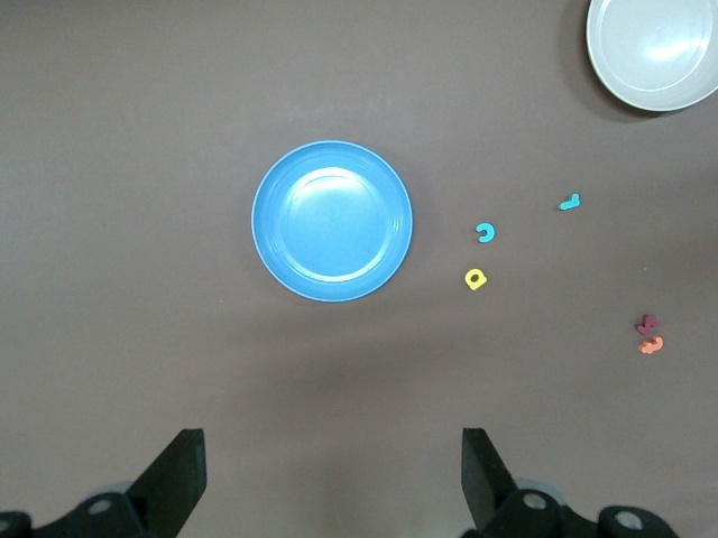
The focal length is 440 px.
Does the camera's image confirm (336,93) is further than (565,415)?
No

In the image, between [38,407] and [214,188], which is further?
[38,407]

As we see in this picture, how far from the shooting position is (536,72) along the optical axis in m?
0.535

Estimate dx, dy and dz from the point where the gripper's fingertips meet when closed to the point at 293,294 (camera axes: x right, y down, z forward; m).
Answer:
(-0.080, -0.036, 0.406)

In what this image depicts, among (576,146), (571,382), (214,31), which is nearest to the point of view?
(214,31)

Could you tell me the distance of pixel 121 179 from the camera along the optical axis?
1.766ft

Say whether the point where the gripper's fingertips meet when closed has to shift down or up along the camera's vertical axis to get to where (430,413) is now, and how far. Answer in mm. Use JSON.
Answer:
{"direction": "down", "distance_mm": 131}

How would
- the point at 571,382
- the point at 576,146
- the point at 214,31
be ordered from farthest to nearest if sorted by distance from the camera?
1. the point at 571,382
2. the point at 576,146
3. the point at 214,31

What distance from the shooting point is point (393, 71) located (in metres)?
0.529

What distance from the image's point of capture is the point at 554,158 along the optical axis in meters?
0.554

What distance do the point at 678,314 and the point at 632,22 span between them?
383mm

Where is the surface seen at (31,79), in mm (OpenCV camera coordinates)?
(-395, -233, 516)

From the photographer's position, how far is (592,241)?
57.3 cm

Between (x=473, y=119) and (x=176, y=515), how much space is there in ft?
1.737

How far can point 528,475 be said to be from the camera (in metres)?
0.626

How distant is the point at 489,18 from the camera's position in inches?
20.56

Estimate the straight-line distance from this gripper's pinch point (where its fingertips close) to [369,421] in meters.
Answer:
0.462

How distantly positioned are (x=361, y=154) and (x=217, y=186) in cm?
18.6

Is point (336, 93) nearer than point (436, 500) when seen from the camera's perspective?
Yes

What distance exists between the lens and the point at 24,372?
575 millimetres

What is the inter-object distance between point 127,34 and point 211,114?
5.18 inches

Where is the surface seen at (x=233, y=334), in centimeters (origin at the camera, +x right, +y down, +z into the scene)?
(-17.0, 8.0, 57.6)

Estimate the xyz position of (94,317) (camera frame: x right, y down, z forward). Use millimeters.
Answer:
(-351, 58, 566)

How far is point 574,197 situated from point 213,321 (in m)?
0.498

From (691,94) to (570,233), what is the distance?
0.218 metres

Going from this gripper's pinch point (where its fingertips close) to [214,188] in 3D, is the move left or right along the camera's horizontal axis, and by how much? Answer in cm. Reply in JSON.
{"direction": "left", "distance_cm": 17.5}

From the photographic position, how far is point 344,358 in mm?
587
